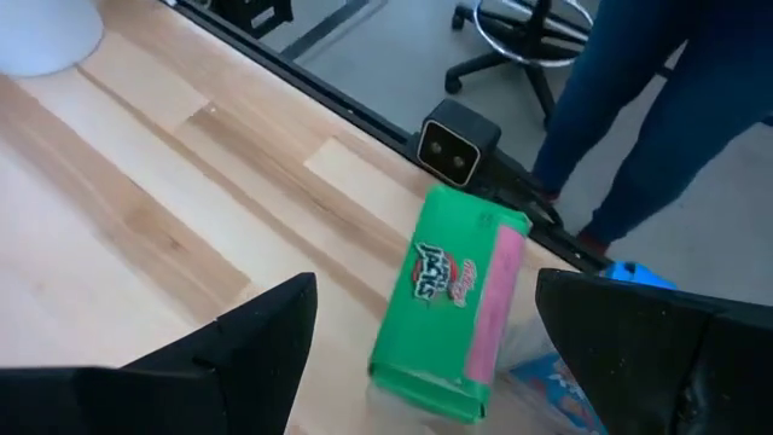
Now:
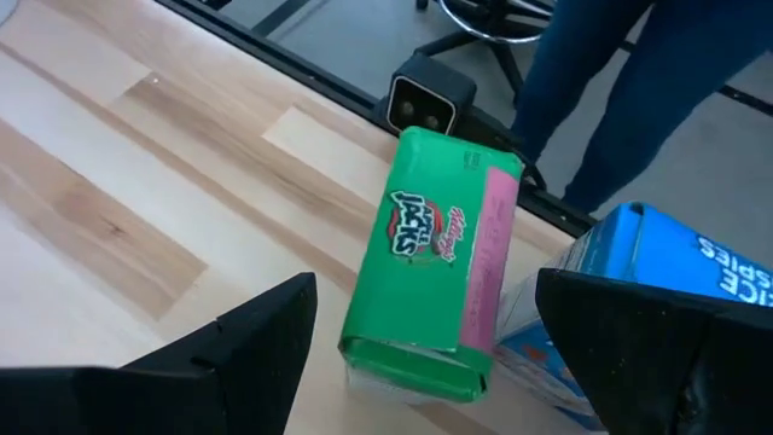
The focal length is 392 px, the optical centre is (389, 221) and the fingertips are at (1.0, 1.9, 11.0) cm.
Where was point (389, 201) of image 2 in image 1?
[414, 250]
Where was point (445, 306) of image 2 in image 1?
[455, 344]
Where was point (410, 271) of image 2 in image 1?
[428, 312]
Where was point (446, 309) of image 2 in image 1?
[455, 347]
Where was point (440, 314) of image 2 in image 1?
[450, 351]
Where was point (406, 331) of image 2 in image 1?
[422, 363]
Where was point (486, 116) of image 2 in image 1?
[508, 159]
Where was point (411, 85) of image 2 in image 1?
[440, 128]
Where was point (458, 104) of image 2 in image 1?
[482, 149]
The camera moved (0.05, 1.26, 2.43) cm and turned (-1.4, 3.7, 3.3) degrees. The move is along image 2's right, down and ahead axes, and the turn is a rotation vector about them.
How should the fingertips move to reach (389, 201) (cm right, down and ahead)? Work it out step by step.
Match in image 1: (414, 250)
Lens distortion: small
With the camera's turn undone = (414, 250) rotated by (1.4, -3.7, -3.3) degrees = (390, 240)
Shift in y = 240 - 201 = 39 px
Pixels from centre = 240 - 221 = 19 px
Depth = (focal length × move down - pixels from centre × move ahead) / shift = (392 × 1.26 - 19 × 2.43) / 39 = (493.92 - 46.17) / 39 = 447.75 / 39 = 11.5 cm
Right of the camera = (x - centre x) × depth / focal length = (389 - 389) × 11.5 / 392 = 0.0 cm
Down from the camera = (y - centre y) × depth / focal length = (201 - 221) × 11.5 / 392 = -0.6 cm
From the fingertips = (right, down, depth) - fingertips = (0.0, -0.6, 11.5) - (1.0, 1.9, 11.0) = (-1.0, -2.5, 0.5) cm
If I closed now, would that point be between the fingertips? no
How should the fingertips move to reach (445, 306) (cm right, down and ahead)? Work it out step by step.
Match in image 1: (455, 344)
Lens distortion: small
With the camera's turn undone = (455, 344) rotated by (1.4, -3.7, -3.3) degrees = (435, 329)
Shift in y = 329 - 306 = 23 px
Pixels from centre = 329 - 221 = 108 px
Depth = (focal length × move down - pixels from centre × move ahead) / shift = (392 × 1.26 - 108 × 2.43) / 23 = (493.92 - 262.44) / 23 = 231.48 / 23 = 10.1 cm
Right of the camera = (x - centre x) × depth / focal length = (445 - 389) × 10.1 / 392 = 1.4 cm
Down from the camera = (y - centre y) × depth / focal length = (306 - 221) × 10.1 / 392 = 2.2 cm
From the fingertips = (right, down, depth) - fingertips = (1.4, 2.2, 10.1) - (1.0, 1.9, 11.0) = (0.4, 0.3, -0.9) cm
If I closed now, would that point be between the fingertips? yes
